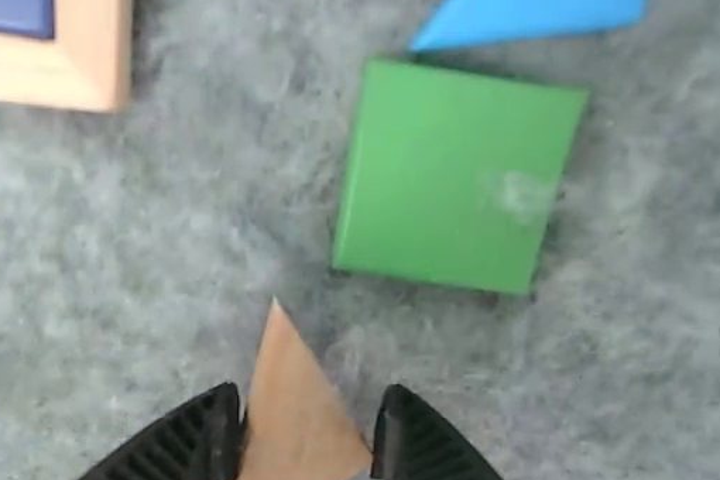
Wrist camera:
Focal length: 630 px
Turned upside down by a half turn, would the image show the light blue triangle in its right half?
no
Would turning the camera to the right make the light blue triangle drift toward the edge of the frame?
no
Cropping slivers off the image's upper edge, which object is lost sooner, the green square or the light blue triangle?
the light blue triangle
Does a band rising from the image's bottom edge touch the green square before it touches the light blue triangle?
yes
